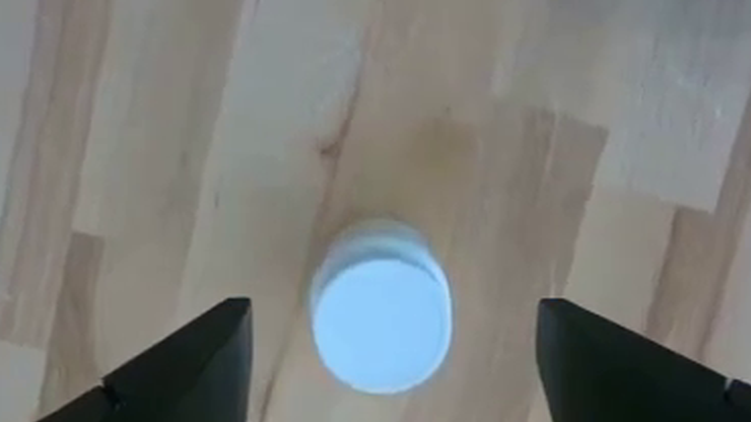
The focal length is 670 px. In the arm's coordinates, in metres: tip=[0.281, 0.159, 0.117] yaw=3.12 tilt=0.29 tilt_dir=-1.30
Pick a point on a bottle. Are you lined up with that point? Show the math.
Bottle: at (382, 301)
Going straight down, the gripper lands at: (410, 276)
Offset right in the picture ≈ -0.007 m
Offset up in the picture ≈ -0.006 m
Picture right, in the arm's axes = (cos(yaw), sin(yaw)) = (cos(3.12), sin(3.12)) = (-1.000, 0.022)
Picture up, in the arm's axes = (-sin(yaw), cos(yaw)) = (-0.022, -1.000)
Move = offset right × picture right + offset up × picture up = -0.007 × (-1.000, 0.022) + (-0.006) × (-0.022, -1.000) = (0.007, 0.006) m
Target = tip + move = (0.281, 0.159) + (0.007, 0.006) = (0.288, 0.165) m
Distance to move = √(0.007² + 0.006²) = 0.009 m
Lined up (within 0.02 m)? 0.009 < 0.02, so yes
